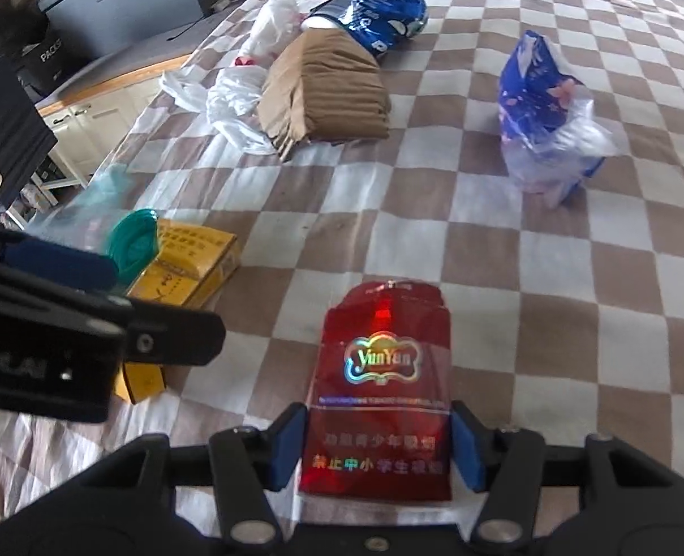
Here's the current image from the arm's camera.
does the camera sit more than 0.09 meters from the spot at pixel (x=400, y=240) Yes
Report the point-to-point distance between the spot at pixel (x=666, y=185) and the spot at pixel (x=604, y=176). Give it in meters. 0.043
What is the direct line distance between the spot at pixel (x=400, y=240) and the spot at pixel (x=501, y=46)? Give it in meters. 0.228
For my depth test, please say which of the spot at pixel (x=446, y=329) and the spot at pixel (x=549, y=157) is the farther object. spot at pixel (x=549, y=157)
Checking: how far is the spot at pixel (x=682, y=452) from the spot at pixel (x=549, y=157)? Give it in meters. 0.142
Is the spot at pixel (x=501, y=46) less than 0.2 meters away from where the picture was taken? No
